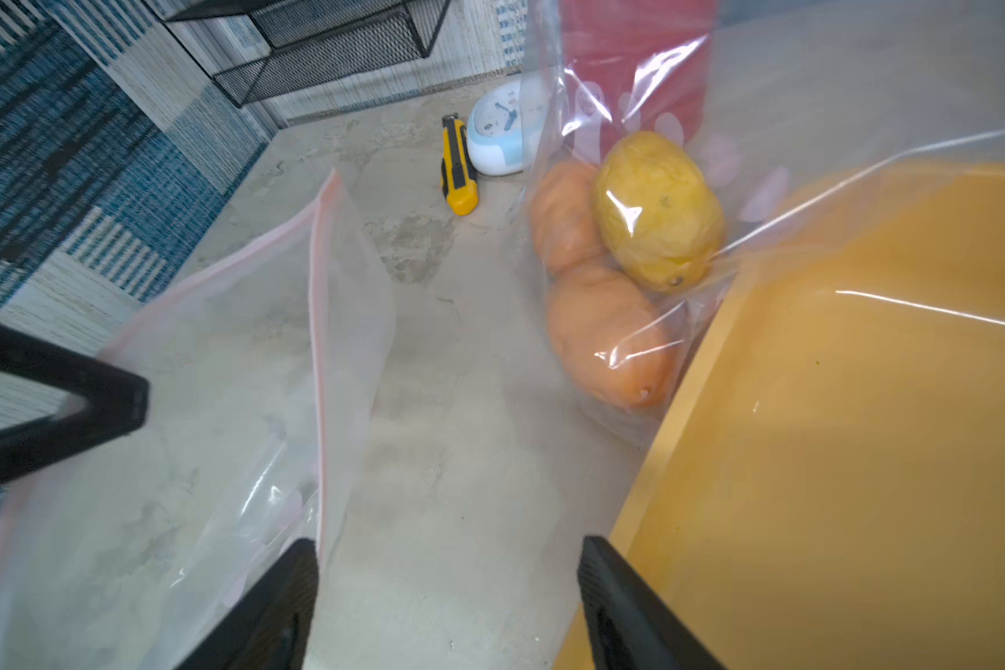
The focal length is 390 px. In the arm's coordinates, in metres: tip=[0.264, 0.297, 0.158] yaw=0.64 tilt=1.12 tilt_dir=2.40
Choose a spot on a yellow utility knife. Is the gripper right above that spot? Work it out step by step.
Yellow utility knife: pixel (460, 174)
Spot straight below the gripper: (548, 609)
Offset right in the image ≈ -0.035 m
Offset up in the image ≈ 0.345 m
Image right, in the arm's axes = (cos(yaw), sin(yaw)) = (cos(0.64), sin(0.64)) = (0.802, 0.597)
Image up, in the arm's axes = (-sin(yaw), cos(yaw)) = (-0.597, 0.802)
Move = offset right × image right + offset up × image up = -0.035 × (0.802, 0.597) + 0.345 × (-0.597, 0.802) = (-0.234, 0.256) m
New position = tip + move = (0.264, 0.297) + (-0.234, 0.256) = (0.030, 0.553) m
Length of the move = √((-0.234)² + 0.256²) = 0.347 m
Lined up (within 0.02 m)? 0.347 ≥ 0.02, so no
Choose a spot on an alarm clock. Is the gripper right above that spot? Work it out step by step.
Alarm clock: pixel (494, 128)
Spot straight below the gripper: (548, 609)
Offset right in the image ≈ 0.007 m (measured parallel to the ground, though from here the point appears left of the landing spot)
Offset up in the image ≈ 0.384 m
Image right, in the arm's axes = (cos(yaw), sin(yaw)) = (cos(0.64), sin(0.64)) = (0.802, 0.597)
Image up, in the arm's axes = (-sin(yaw), cos(yaw)) = (-0.597, 0.802)
Move = offset right × image right + offset up × image up = 0.007 × (0.802, 0.597) + 0.384 × (-0.597, 0.802) = (-0.224, 0.312) m
New position = tip + move = (0.264, 0.297) + (-0.224, 0.312) = (0.040, 0.609) m
Length of the move = √((-0.224)² + 0.312²) = 0.384 m
Lined up (within 0.02 m)? 0.384 ≥ 0.02, so no
